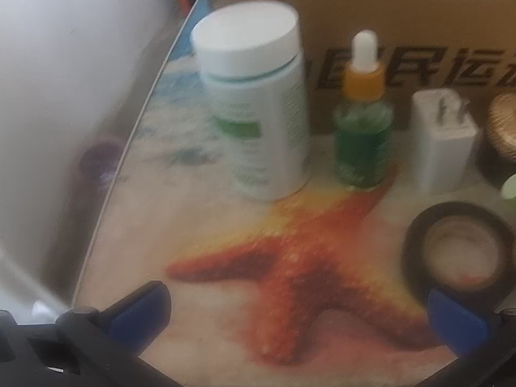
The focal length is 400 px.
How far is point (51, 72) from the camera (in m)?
0.782
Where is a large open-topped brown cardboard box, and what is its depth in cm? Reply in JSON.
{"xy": [484, 7], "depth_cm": 18.7}
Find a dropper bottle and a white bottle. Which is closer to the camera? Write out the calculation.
Dropper bottle: pixel (365, 116), depth ≈ 19.7 cm
White bottle: pixel (245, 45), depth ≈ 16.0 cm
Depths: 16.0 < 19.7
Answer: white bottle
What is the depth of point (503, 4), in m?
0.184
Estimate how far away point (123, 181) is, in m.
0.260
